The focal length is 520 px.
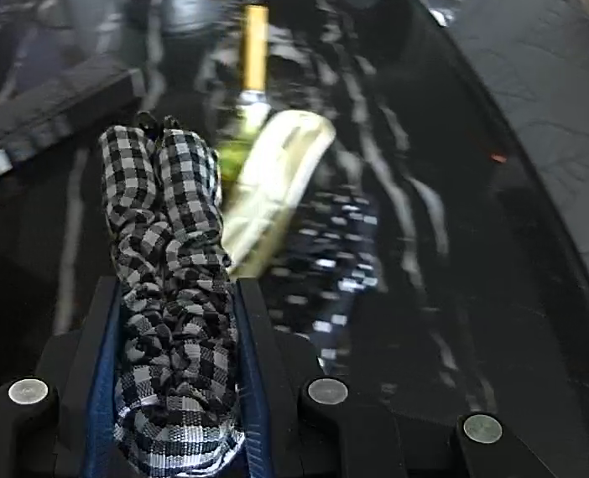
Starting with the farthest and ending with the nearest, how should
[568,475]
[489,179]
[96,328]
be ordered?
[489,179], [568,475], [96,328]

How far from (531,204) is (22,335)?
8.59 inches

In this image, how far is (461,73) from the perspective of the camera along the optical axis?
271mm

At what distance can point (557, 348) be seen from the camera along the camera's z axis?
180 millimetres

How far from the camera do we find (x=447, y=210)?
0.704 feet

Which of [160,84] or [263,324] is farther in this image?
[160,84]

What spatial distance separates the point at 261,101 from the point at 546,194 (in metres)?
0.143

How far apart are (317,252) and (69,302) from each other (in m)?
0.092

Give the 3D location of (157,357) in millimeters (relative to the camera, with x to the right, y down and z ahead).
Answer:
(-26, 24, 99)

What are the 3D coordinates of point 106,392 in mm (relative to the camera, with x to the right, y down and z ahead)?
(-32, 28, 85)

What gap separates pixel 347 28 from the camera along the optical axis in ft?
0.945

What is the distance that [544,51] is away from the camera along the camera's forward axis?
0.386 metres

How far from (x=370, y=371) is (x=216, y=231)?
0.266ft

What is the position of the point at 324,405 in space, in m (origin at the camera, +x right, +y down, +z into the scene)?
(0.006, 0.027, 0.080)

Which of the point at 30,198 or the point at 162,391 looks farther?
the point at 30,198

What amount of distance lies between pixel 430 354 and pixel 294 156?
8.6cm

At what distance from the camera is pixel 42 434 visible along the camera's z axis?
6.9 cm

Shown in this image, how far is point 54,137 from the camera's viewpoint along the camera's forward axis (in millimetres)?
217

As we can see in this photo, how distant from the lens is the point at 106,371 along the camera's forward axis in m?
0.088

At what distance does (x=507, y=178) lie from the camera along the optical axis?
228 mm

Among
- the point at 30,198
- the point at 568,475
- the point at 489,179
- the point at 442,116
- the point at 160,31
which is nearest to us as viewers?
the point at 568,475

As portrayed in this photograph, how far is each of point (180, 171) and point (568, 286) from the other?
0.165 m
